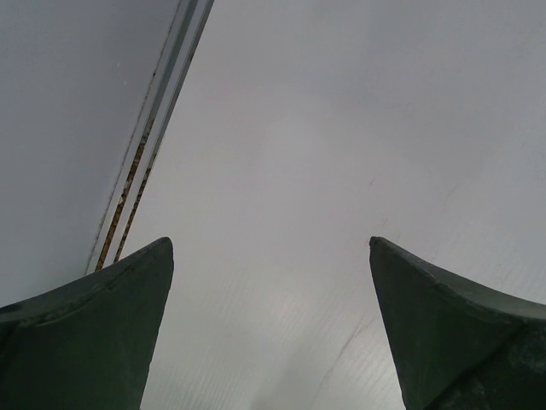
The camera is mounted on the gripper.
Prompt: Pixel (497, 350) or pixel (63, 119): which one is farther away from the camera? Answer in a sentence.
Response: Between pixel (497, 350) and pixel (63, 119), the more distant from the lens is pixel (63, 119).

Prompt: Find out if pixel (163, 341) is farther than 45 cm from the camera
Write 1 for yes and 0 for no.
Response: 0

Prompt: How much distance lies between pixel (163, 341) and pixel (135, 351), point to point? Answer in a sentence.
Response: The direct distance between pixel (163, 341) and pixel (135, 351) works out to 23.4 cm.

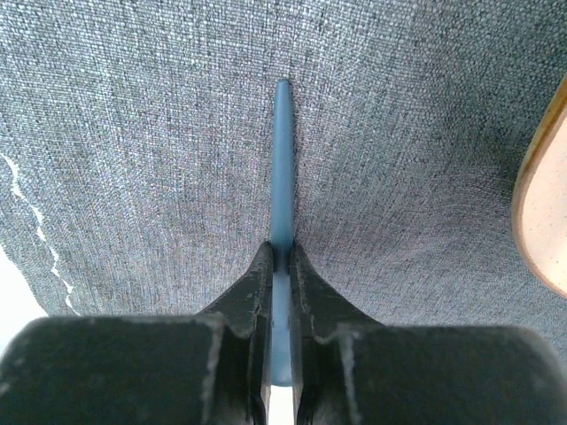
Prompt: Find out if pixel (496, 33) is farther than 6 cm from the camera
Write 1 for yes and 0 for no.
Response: 1

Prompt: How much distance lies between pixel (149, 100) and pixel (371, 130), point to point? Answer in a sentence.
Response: The direct distance between pixel (149, 100) and pixel (371, 130) works out to 6.9 cm.

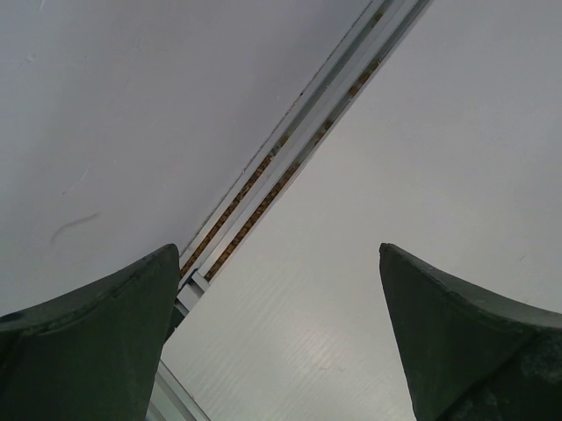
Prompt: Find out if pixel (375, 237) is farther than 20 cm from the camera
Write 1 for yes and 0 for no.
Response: 1

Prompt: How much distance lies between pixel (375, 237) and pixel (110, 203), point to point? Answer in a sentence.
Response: The direct distance between pixel (375, 237) and pixel (110, 203) works out to 21.7 cm.

